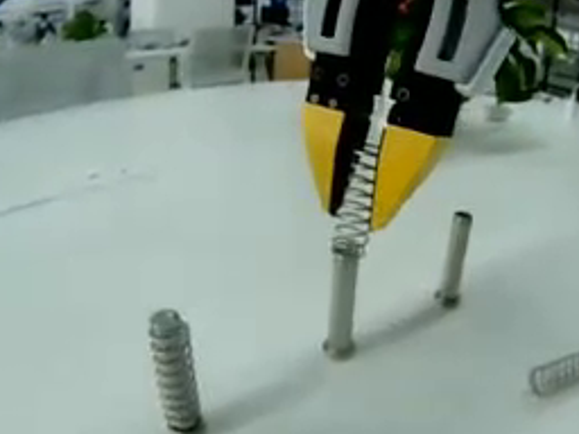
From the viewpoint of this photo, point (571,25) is 497.1 centimeters away.
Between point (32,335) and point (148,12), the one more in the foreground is point (32,335).
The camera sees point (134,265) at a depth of 32.7 centimeters.
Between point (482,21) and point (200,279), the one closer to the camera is point (482,21).
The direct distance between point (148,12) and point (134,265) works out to 546.9 centimeters.
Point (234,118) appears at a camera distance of 80.1 centimeters.
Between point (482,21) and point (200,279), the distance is 23.1 centimeters.
